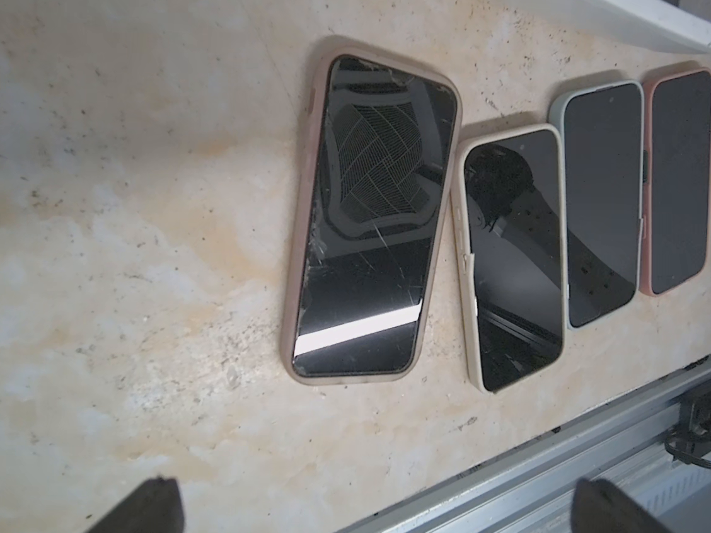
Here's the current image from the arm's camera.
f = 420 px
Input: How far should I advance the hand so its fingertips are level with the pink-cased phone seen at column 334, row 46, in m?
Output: 0.151 meters
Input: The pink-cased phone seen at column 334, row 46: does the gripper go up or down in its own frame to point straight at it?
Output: up
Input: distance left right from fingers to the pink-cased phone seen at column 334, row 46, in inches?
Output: 0.5 inches to the left
